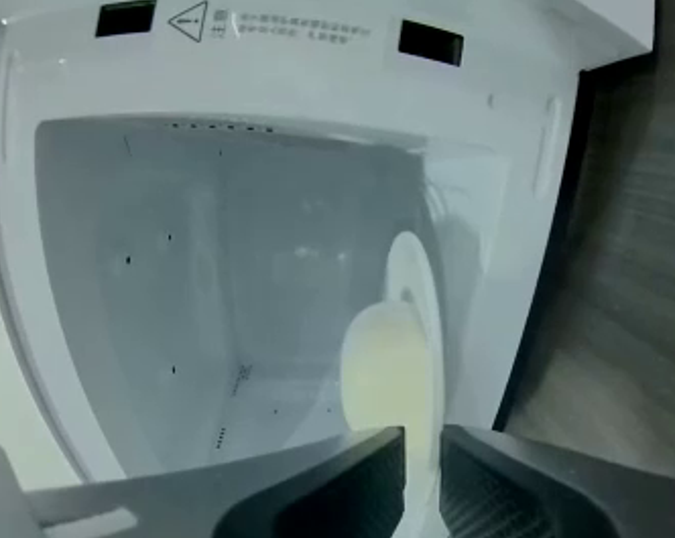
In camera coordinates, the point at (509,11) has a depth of 6.9 centimeters.
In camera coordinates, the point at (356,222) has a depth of 36.2 centimeters.
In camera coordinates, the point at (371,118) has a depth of 9.6 centimeters.
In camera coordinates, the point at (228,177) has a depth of 33.0 centimeters.
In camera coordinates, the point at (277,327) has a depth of 40.5 centimeters.
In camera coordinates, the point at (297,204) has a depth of 35.5 centimeters.
